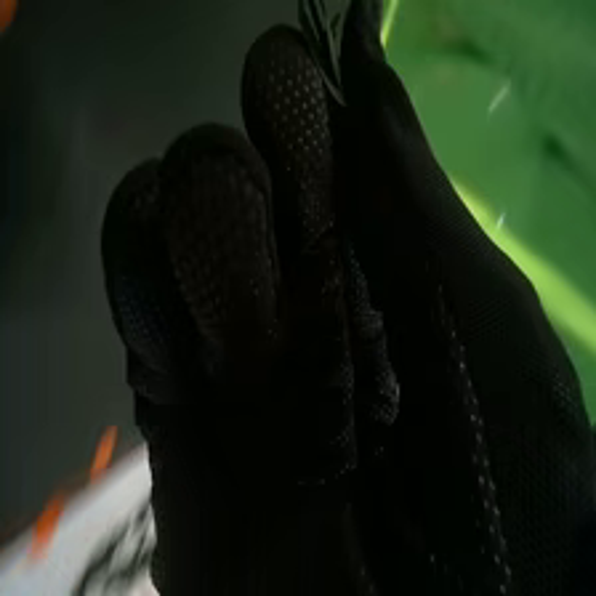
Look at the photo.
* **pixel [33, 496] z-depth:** 0.131 meters
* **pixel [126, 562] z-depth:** 0.224 meters
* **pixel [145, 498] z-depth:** 0.225 meters
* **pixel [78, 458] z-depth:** 0.149 meters
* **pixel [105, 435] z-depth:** 0.163 meters
